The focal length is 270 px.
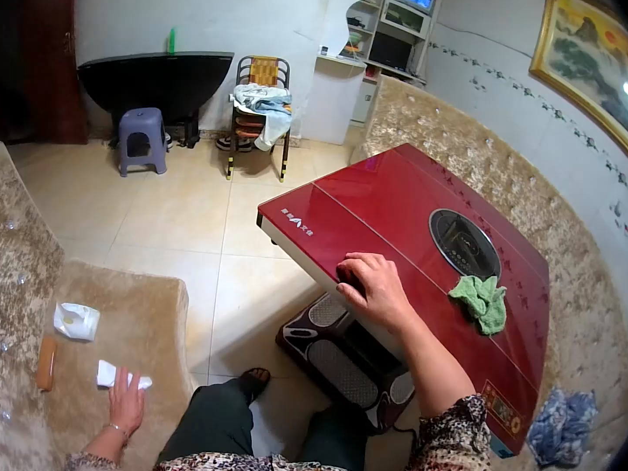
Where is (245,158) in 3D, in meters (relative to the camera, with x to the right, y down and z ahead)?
(-0.501, -0.572, 1.899)

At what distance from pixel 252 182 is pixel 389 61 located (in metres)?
2.134

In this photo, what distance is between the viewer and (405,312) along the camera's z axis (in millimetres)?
395

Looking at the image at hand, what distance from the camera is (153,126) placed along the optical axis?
4.564 ft

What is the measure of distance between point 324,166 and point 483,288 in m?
1.642

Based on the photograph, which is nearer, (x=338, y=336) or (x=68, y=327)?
(x=68, y=327)

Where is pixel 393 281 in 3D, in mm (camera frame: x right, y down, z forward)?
(132, 75, 425)

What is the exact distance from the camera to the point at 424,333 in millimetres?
380

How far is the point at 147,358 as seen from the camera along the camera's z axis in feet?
1.758

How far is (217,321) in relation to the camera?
1019mm

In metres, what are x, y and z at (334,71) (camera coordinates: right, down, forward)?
(0.201, -1.245, 1.786)

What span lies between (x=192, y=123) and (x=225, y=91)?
1.166ft

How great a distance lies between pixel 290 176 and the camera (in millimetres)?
1791

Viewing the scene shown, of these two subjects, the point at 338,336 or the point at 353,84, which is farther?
the point at 353,84

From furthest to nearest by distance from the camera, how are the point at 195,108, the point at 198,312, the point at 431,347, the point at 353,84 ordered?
the point at 353,84 → the point at 195,108 → the point at 198,312 → the point at 431,347

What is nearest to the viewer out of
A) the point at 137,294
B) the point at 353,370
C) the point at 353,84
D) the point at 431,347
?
the point at 431,347

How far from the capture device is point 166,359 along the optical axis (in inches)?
21.80

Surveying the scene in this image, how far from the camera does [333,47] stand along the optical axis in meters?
1.656

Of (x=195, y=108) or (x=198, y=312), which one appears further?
(x=195, y=108)

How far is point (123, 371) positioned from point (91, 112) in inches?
81.34

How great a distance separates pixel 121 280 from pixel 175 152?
1.407 metres

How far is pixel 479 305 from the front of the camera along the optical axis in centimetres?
47.7

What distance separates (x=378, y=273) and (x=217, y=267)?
0.956 metres
